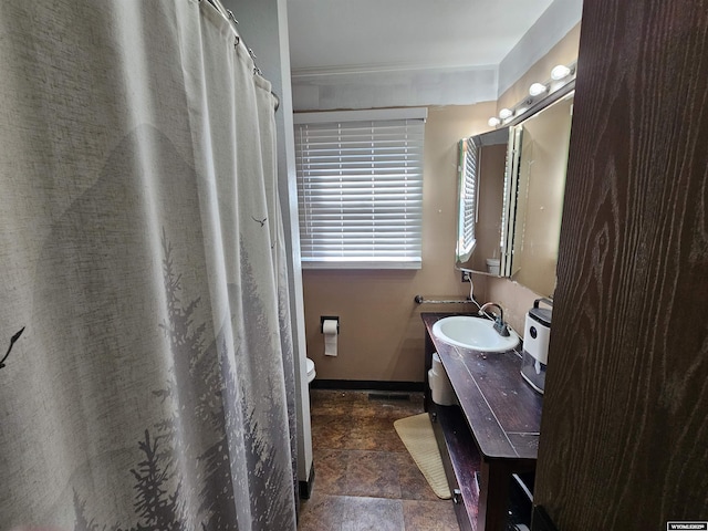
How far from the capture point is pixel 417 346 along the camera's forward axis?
2480 mm

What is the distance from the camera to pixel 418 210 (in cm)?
228

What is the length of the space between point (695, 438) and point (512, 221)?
1.67 meters

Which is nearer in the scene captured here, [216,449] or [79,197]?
[79,197]

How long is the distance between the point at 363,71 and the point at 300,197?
1.04 meters

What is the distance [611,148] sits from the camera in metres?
0.40

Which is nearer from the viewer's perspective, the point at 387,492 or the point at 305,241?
the point at 387,492

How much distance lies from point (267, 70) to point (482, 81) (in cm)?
163

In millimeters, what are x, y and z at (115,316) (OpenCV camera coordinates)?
(-380, 82, 457)

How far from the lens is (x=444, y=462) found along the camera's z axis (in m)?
1.78

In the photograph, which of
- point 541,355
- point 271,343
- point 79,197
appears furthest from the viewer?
point 541,355

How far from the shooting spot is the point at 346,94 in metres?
2.18

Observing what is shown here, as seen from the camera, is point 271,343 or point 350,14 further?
point 350,14

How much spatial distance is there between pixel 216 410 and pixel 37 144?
61 centimetres

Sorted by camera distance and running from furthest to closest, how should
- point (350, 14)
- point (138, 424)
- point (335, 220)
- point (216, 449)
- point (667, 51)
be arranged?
point (335, 220) → point (350, 14) → point (216, 449) → point (138, 424) → point (667, 51)

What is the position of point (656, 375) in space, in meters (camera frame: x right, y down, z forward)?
(0.37, 0.13, 0.35)

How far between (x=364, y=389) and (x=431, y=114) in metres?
2.35

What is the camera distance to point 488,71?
2053 mm

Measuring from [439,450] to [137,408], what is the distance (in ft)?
6.40

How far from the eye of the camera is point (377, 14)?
5.09ft

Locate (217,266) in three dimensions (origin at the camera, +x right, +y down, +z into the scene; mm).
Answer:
(-316, 1, 662)

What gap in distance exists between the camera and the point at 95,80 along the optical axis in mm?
420

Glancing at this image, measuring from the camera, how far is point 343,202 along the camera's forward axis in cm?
232
